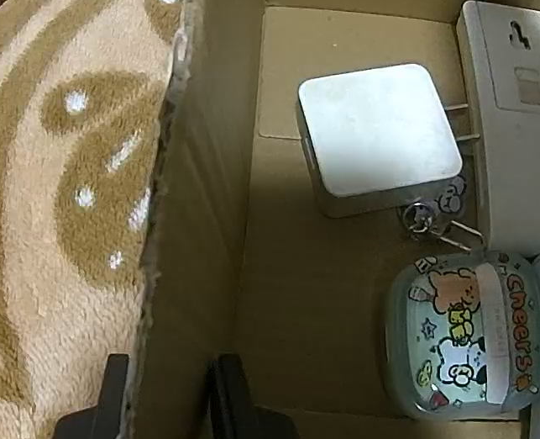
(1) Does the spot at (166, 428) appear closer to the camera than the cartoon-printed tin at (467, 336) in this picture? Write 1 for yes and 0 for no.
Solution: 1
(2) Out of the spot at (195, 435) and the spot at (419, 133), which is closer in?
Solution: the spot at (195, 435)
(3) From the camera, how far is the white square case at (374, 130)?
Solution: 16.8 cm
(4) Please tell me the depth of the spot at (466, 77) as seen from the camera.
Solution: 19.8 cm
